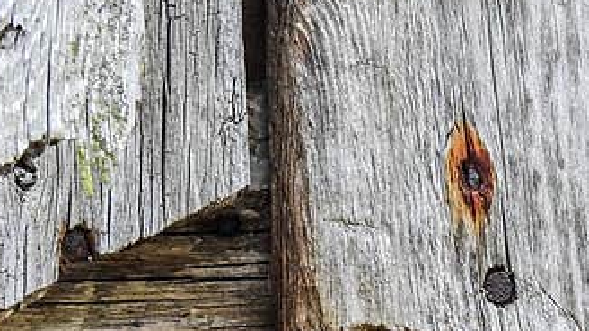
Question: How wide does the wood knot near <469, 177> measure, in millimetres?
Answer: 15mm

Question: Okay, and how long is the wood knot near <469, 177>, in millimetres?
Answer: 36mm

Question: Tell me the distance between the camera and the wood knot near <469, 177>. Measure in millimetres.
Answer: 720mm

